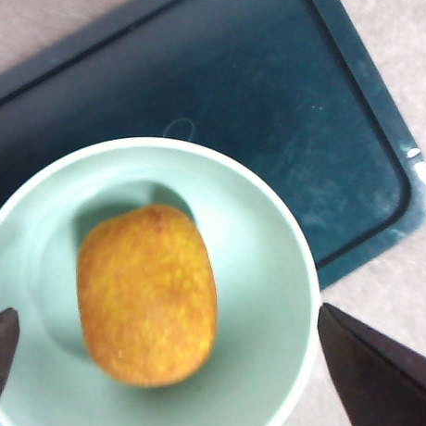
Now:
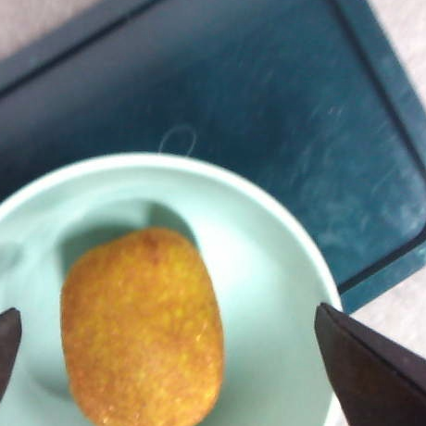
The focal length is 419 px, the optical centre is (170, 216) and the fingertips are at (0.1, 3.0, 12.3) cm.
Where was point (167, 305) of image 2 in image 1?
[168, 266]
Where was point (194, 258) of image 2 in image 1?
[192, 230]
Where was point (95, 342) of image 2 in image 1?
[107, 297]
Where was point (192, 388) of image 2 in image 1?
[189, 338]
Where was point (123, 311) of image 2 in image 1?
[131, 271]
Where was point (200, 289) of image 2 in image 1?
[197, 255]
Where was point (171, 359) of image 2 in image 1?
[172, 312]
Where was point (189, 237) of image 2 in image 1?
[188, 213]
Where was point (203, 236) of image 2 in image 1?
[199, 213]
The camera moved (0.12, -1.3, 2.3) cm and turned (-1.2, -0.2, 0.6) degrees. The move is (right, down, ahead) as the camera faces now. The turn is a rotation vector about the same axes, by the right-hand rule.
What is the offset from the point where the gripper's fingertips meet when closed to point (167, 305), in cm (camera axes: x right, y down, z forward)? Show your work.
Match in image 1: (168, 266)
Lens distortion: small
With the camera's turn undone = (168, 266) rotated by (1.2, 0.2, -0.6) degrees = (170, 257)
Shift in y = 257 - 305 = -48 px
Pixels from centre = 257 - 216 = 41 px
Depth = (focal length * move down - pixels from centre * move ahead) / shift = (419 * (-1.3) - 41 * 2.3) / (-48) = (-544.7 - 94.3) / (-48) = -639 / (-48) = 13.3 cm
Right of the camera = (x - centre x) * depth / focal length = (167 - 170) * 13.3 / 419 = -0.1 cm
Down from the camera = (y - centre y) * depth / focal length = (305 - 216) * 13.3 / 419 = 2.8 cm
Offset = (right, down, depth) - fingertips = (-0.1, 2.8, 13.3) - (0.1, 3.0, 12.3) = (-0.2, -0.2, 1.0) cm
If I closed now, would that point be between the fingertips? maybe
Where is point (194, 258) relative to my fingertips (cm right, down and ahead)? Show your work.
Match in image 1: (192, 230)
Lens distortion: small
With the camera's turn undone = (192, 230) rotated by (1.2, 0.2, -0.6) degrees = (194, 221)
Shift in y = 221 - 258 = -37 px
Pixels from centre = 221 - 216 = 5 px
Depth = (focal length * move down - pixels from centre * move ahead) / shift = (419 * (-1.3) - 5 * 2.3) / (-37) = (-544.7 - 11.5) / (-37) = -556.2 / (-37) = 15.0 cm
Right of the camera = (x - centre x) * depth / focal length = (194 - 170) * 15.0 / 419 = 0.9 cm
Down from the camera = (y - centre y) * depth / focal length = (258 - 216) * 15.0 / 419 = 1.5 cm
Offset = (right, down, depth) - fingertips = (0.9, 1.5, 15.0) - (0.1, 3.0, 12.3) = (0.8, -1.5, 2.7) cm
If I closed now, would that point be between the fingertips? no
